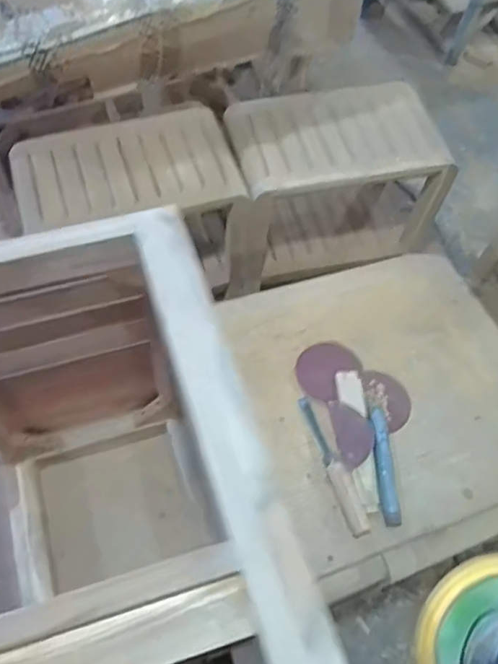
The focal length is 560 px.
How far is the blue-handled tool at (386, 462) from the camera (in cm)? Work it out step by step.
Opposite edges: (373, 380), (392, 528)
Physical size across the view ~ 24.6 cm
Size in pixels = sqrt((392 - 373)**2 + (528 - 380)**2) = 149 px
Depth = focal length * physical size / size in pixels = 560 * 24.6 / 149 = 92.5 cm
